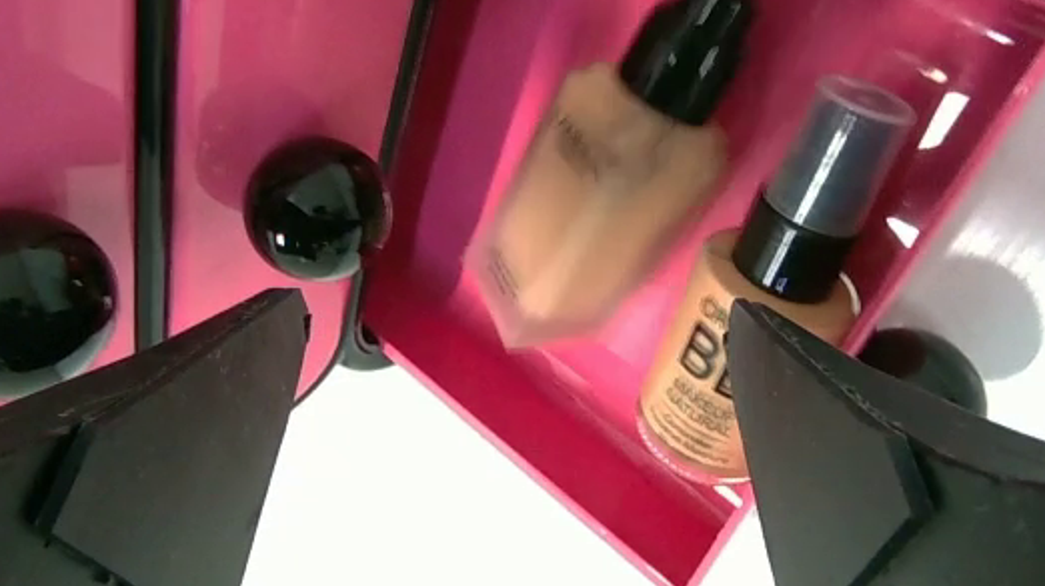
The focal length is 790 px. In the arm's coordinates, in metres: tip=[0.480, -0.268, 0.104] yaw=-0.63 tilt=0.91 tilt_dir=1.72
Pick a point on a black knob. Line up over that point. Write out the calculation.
Black knob: pixel (317, 203)
Where the gripper would land: (710, 235)
Offset right in the image ≈ -0.039 m
Offset up in the image ≈ 0.018 m
Image right, in the arm's axes = (cos(yaw), sin(yaw)) = (cos(-0.63), sin(-0.63)) = (0.808, -0.589)
Image up, in the arm's axes = (-sin(yaw), cos(yaw)) = (0.589, 0.808)
Move = offset right · image right + offset up · image up = -0.039 · (0.808, -0.589) + 0.018 · (0.589, 0.808) = (-0.021, 0.038) m
Target = tip + move = (0.480, -0.268) + (-0.021, 0.038) = (0.459, -0.230) m
Distance to move = √((-0.021)² + 0.038²) = 0.043 m
Lined up to begin with (within 0.02 m)? 0.043 ≥ 0.02, so no
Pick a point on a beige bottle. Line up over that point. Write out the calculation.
Beige bottle: pixel (779, 263)
Where the gripper would land: (710, 235)
Offset right in the image ≈ 0.033 m
Offset up in the image ≈ 0.008 m (measured parallel to the ground, though from here the point appears below the landing spot)
Image right, in the arm's axes = (cos(yaw), sin(yaw)) = (cos(-0.63), sin(-0.63)) = (0.808, -0.589)
Image up, in the arm's axes = (-sin(yaw), cos(yaw)) = (0.589, 0.808)
Move = offset right · image right + offset up · image up = 0.033 · (0.808, -0.589) + 0.008 · (0.589, 0.808) = (0.031, -0.013) m
Target = tip + move = (0.480, -0.268) + (0.031, -0.013) = (0.511, -0.281) m
Distance to move = √(0.031² + (-0.013)²) = 0.034 m
Lined up to begin with (within 0.02 m)? 0.034 ≥ 0.02, so no
